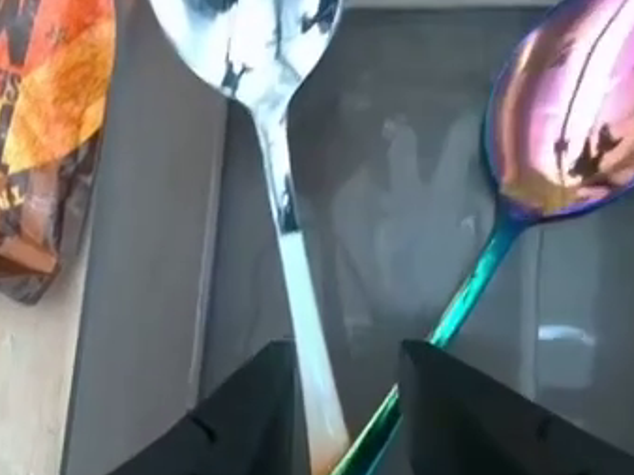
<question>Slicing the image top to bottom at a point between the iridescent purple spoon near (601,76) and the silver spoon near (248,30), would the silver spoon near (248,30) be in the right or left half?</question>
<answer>left</answer>
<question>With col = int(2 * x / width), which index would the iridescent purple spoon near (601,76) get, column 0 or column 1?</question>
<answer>column 1</answer>
